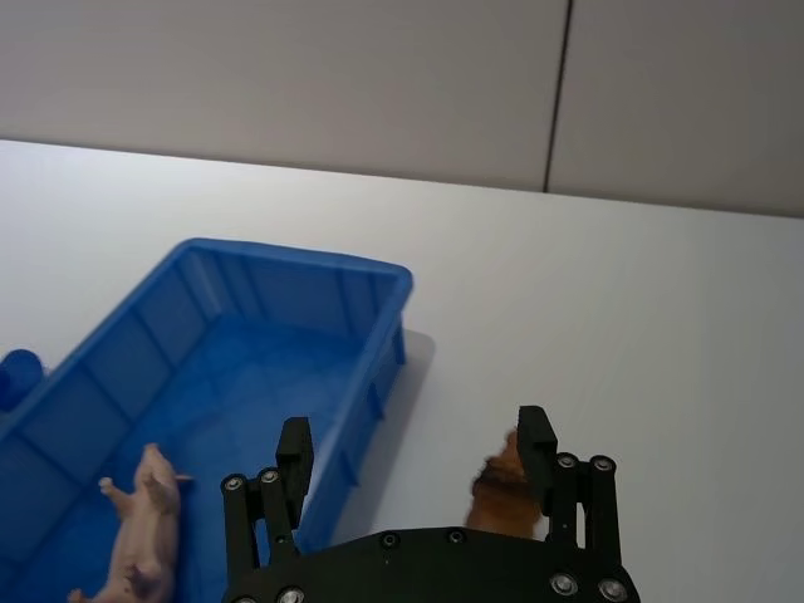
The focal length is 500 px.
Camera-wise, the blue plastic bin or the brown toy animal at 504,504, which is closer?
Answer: brown toy animal
